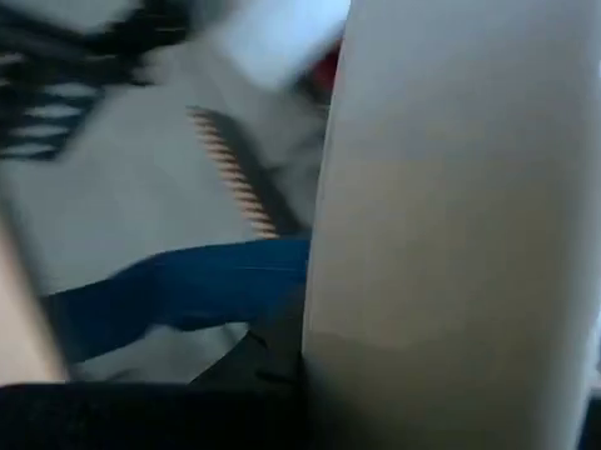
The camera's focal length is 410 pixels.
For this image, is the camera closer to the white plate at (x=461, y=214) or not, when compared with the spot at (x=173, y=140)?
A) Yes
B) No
A
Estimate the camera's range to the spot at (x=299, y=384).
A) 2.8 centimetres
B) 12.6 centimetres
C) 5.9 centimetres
C
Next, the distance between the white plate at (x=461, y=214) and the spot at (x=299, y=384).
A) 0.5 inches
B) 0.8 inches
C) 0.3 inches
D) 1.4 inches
D
